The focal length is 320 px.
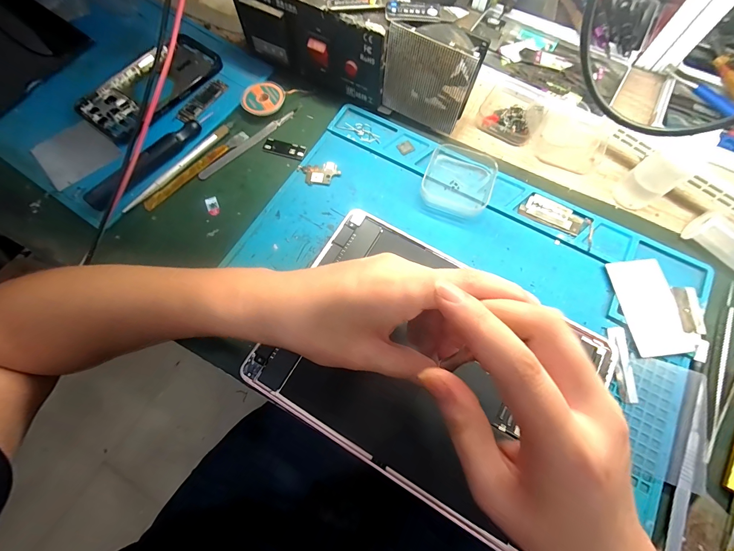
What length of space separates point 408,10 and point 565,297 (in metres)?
0.272

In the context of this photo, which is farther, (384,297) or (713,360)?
(713,360)

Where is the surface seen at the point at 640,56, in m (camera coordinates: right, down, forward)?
(0.306, -0.245, 0.355)

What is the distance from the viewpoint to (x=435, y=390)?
0.162 meters

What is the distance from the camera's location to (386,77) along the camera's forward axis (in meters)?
0.305

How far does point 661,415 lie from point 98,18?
0.701m

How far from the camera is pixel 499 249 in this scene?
290mm

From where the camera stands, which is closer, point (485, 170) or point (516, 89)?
point (485, 170)

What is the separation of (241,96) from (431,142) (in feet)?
0.687

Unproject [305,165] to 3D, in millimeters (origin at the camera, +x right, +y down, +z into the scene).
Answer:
(-61, -110, 316)

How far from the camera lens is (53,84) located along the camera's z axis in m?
0.347

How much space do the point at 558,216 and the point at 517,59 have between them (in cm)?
20.6

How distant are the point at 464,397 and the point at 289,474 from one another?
0.369 meters

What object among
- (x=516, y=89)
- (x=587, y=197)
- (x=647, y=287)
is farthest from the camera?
(x=516, y=89)

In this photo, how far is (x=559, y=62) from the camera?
14.25 inches

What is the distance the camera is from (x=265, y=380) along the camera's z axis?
245 mm

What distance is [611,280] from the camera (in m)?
0.276

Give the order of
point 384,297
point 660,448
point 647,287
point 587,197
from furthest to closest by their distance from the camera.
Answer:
1. point 587,197
2. point 647,287
3. point 660,448
4. point 384,297

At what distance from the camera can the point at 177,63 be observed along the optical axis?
13.82 inches

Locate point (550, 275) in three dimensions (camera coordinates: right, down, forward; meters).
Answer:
(0.163, 0.000, 0.282)

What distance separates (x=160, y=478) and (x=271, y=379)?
3.322 ft

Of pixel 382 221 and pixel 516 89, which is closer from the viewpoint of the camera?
pixel 382 221

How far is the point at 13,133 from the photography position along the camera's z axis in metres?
0.329
